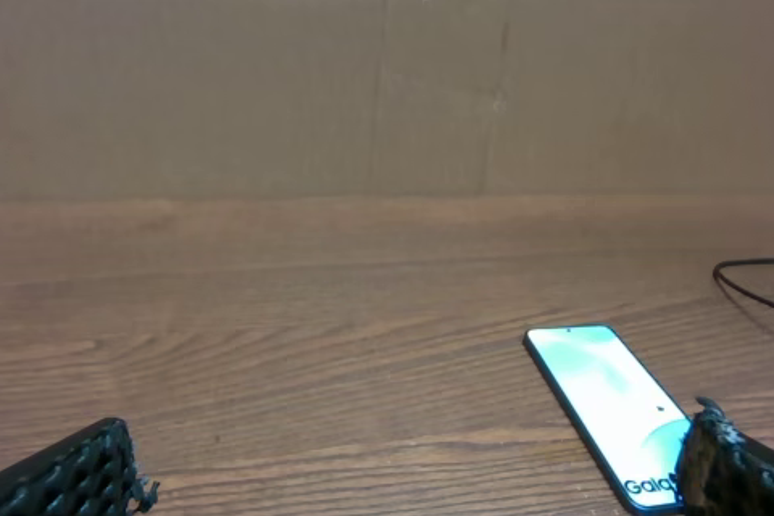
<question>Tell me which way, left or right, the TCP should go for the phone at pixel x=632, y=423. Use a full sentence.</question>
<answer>To reach the phone at pixel x=632, y=423, the hand has to go right.</answer>
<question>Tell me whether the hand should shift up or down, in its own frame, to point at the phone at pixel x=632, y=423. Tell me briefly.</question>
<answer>It's down.</answer>
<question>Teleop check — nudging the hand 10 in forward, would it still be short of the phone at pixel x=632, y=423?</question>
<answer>no</answer>
